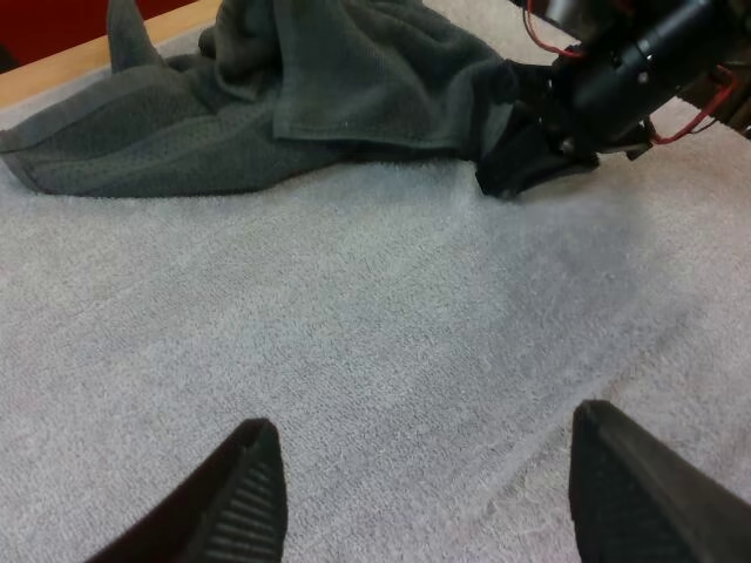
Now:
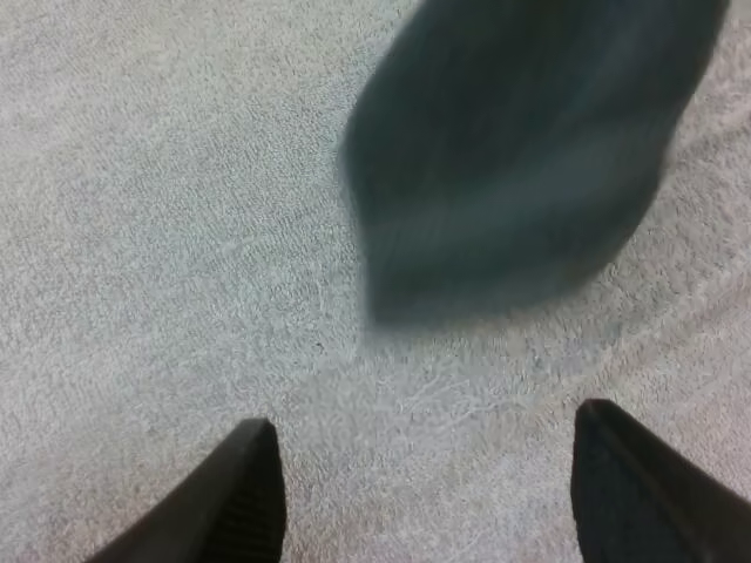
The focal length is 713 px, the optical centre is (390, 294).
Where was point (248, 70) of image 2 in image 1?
[120, 439]
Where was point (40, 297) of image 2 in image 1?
out of view
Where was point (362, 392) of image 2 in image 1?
out of view
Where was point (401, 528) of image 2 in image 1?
out of view
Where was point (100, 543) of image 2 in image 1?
out of view
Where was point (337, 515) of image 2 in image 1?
out of view
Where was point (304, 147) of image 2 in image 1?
hidden
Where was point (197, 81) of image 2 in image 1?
[68, 459]
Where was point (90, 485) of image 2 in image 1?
out of view
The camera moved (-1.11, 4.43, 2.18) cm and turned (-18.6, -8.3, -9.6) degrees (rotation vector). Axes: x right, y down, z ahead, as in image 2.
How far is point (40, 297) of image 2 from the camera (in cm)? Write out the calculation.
Same point in image 1: out of view, so can't triangulate
Depth by eye ≈ 32.0 cm
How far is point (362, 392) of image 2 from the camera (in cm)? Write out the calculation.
Same point in image 1: out of view, so can't triangulate
Depth by eye ≈ 31.3 cm
